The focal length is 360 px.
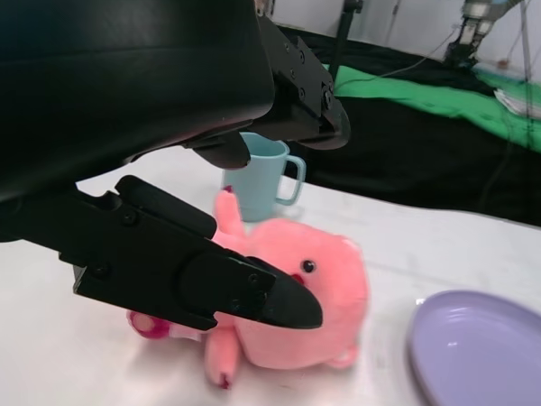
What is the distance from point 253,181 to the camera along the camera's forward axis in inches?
16.98

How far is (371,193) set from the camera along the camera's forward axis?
34.21 inches

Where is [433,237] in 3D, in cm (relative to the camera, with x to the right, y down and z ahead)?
(23.8, 5.1, 51.4)

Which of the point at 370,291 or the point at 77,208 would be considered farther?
the point at 370,291

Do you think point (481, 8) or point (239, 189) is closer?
point (239, 189)

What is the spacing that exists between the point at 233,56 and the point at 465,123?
0.847 m

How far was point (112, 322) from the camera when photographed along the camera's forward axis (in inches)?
11.76

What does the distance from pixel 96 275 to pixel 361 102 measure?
79.0 cm

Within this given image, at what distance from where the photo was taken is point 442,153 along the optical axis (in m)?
0.809

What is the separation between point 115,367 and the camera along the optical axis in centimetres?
26.7

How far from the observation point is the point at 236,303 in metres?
0.102

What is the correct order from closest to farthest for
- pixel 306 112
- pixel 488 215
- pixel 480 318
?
pixel 306 112 < pixel 480 318 < pixel 488 215

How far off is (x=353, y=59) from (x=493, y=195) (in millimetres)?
558

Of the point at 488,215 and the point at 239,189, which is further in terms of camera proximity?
the point at 488,215

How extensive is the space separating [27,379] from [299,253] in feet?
0.679

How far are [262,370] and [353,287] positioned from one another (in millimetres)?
106

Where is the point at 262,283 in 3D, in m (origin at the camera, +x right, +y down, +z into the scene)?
(-0.002, 0.024, 0.108)

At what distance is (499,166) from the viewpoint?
802 mm

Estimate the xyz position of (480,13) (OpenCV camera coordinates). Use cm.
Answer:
(64.4, -58.4, 107.0)

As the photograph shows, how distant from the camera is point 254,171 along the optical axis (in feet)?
1.398

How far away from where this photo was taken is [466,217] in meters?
0.583

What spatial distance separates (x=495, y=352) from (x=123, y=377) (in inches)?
13.45

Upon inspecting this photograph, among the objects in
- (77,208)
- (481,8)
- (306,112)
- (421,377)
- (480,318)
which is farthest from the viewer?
(481,8)
